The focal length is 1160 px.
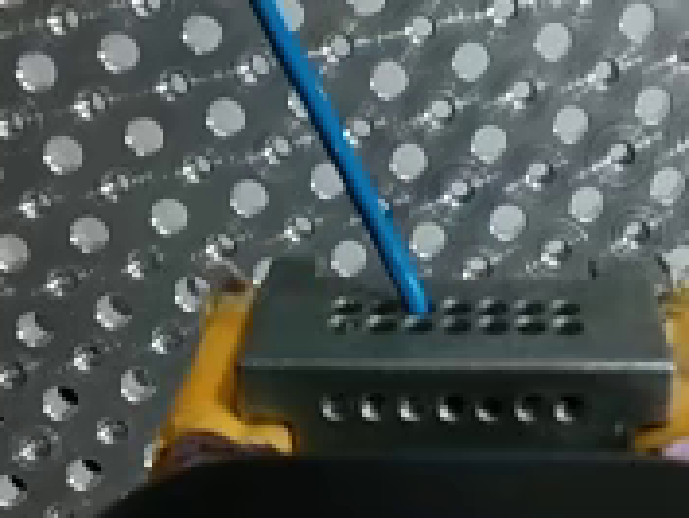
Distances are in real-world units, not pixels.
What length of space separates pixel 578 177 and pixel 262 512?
0.692 ft

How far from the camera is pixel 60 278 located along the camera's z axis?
0.298 m

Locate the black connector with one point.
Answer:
(445, 403)

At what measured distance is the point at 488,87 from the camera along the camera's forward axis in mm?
277

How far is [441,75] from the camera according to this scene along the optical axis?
0.277 meters

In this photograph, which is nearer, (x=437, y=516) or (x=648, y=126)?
(x=437, y=516)

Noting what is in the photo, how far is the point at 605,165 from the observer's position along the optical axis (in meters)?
0.279

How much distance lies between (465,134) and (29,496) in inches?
5.78

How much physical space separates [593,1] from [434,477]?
0.681ft

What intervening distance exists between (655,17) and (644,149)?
0.103 ft

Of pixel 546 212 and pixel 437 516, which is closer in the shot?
pixel 437 516

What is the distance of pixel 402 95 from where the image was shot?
0.916ft

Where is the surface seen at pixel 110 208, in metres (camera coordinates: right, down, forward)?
(-0.057, -0.012, 0.291)

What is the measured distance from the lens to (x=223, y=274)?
293 mm

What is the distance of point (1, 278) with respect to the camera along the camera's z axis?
0.976ft

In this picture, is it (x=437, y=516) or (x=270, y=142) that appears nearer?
(x=437, y=516)

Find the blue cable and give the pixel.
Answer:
[293, 52]

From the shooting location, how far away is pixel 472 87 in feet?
0.910

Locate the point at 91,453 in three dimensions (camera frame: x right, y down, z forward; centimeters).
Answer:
(-6.5, 5.0, 30.8)
